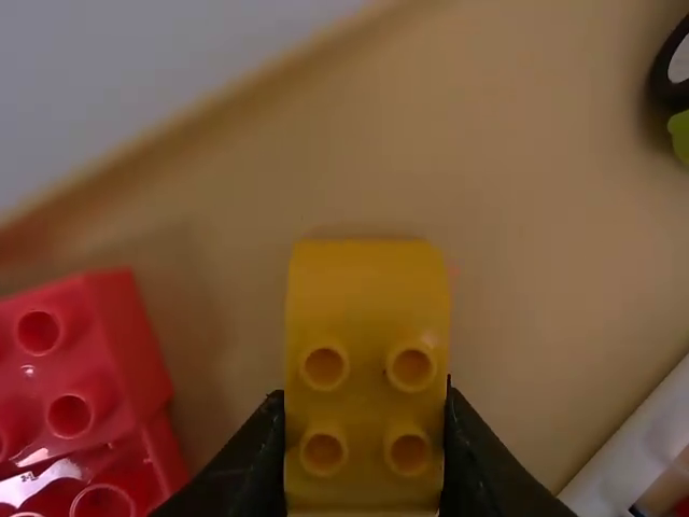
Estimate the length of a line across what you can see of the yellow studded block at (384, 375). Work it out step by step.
Physical size ≈ 3.0 cm
Endpoints: (286, 375), (446, 375)
Size in pixels = 446 - 286 = 160 px
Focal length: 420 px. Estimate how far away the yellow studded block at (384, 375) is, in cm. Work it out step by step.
Depth = focal length * physical size / size in pixels = 420 * 3.0 / 160 = 7.9 cm
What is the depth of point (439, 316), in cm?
8.2
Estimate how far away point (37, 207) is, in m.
0.098
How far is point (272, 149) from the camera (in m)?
0.101
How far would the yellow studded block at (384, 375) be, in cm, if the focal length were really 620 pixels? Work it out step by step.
Depth = focal length * physical size / size in pixels = 620 * 3.0 / 160 = 11.6 cm
